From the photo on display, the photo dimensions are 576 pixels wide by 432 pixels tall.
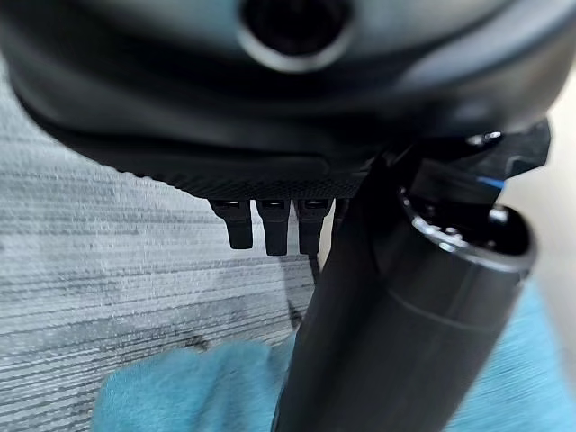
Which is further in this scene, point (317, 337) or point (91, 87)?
point (317, 337)

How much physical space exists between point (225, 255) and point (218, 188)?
16.01 inches

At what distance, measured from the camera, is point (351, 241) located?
6.4 centimetres

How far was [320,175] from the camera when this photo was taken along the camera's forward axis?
2.80 inches

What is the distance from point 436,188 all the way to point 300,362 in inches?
2.38

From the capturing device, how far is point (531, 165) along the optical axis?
0.060 meters

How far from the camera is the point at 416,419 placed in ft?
0.206

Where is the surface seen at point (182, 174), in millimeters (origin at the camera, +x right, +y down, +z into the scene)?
(-31, -14, 71)

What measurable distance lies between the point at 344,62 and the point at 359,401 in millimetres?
72

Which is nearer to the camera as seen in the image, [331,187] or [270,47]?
[270,47]

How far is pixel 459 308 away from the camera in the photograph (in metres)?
0.051

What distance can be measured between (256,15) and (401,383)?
0.246 ft

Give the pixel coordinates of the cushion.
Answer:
(179,395)

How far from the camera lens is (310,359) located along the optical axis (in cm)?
7.5

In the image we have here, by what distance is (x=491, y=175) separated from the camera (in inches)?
2.16

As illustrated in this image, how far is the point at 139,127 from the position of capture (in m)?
0.058

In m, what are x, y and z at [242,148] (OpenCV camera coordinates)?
(-0.013, -0.018, 0.062)

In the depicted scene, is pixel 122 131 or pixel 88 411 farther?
pixel 88 411
